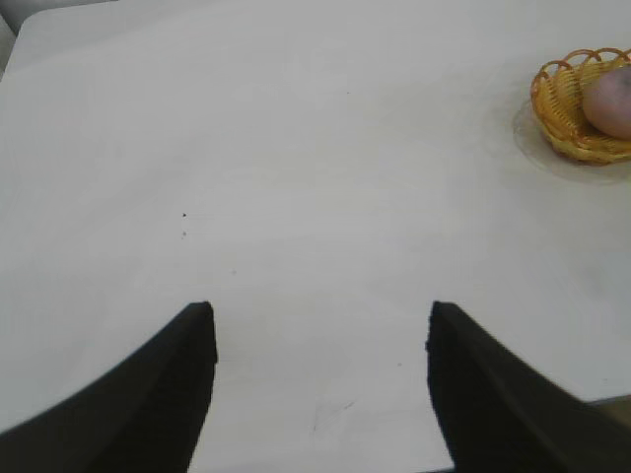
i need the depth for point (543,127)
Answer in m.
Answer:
It's about 0.433 m away.
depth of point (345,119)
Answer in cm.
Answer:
Estimated at 49.5 cm.
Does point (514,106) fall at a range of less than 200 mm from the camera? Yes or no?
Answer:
No.
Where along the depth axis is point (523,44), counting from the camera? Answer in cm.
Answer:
Close to 55.3 cm.
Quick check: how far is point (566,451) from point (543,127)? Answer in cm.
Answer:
Roughly 41.5 cm in a straight line.
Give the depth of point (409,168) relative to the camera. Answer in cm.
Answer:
It's 45.6 cm away.
